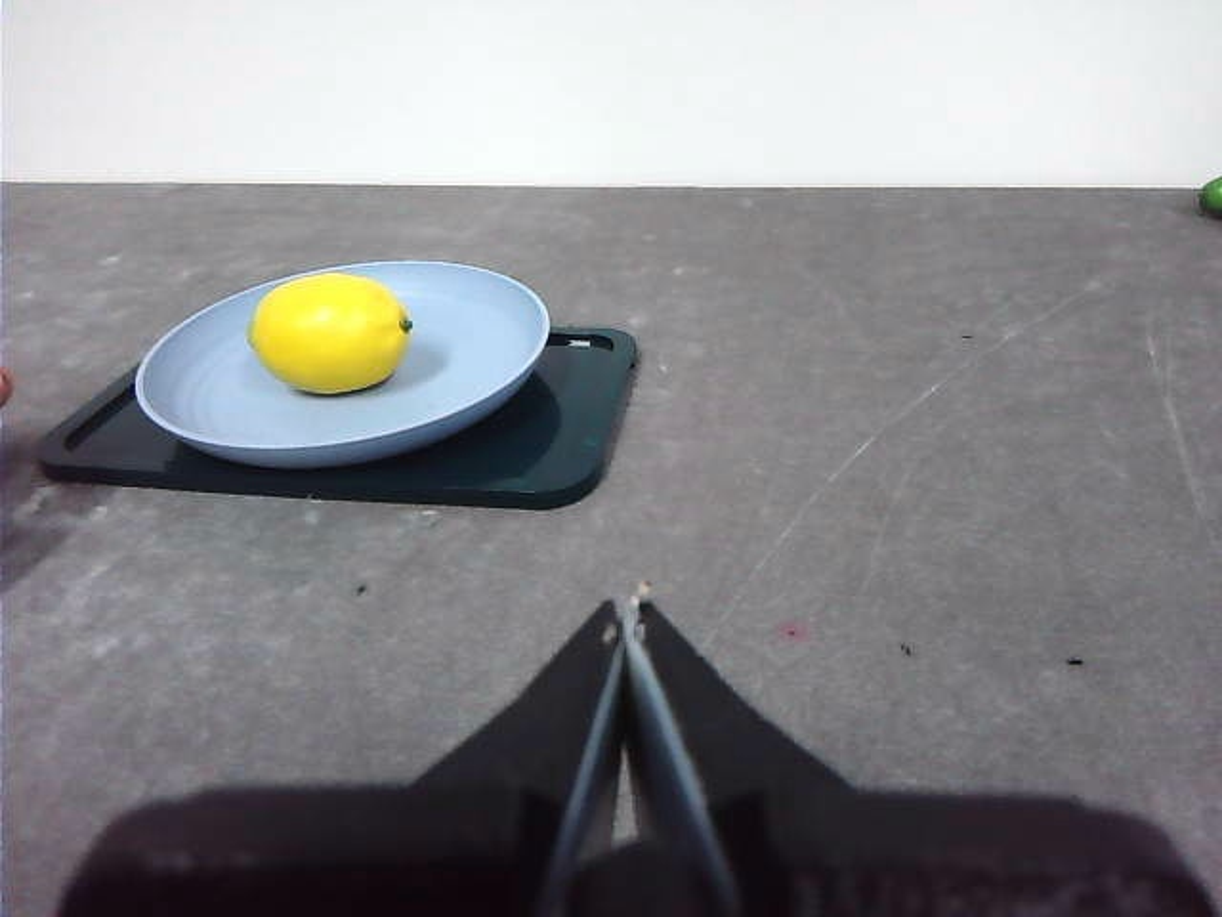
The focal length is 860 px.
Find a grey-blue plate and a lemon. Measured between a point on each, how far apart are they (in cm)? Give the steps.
Grey-blue plate: at (489, 342), depth ≈ 45.8 cm
Lemon: at (333, 333), depth ≈ 39.8 cm
Difference in the image plane ≈ 6.2 cm
Depth difference = 45.8 - 39.8 = 6.0 cm
Straight-line distance = √(difference in the image plane² + depth difference²) = √(6.2² + 6.0²) = 8.6 cm
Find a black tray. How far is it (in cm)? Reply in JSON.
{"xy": [554, 430], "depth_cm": 40.3}
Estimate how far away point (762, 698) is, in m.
0.27
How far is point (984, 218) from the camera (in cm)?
64.0
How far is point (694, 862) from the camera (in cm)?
8.1
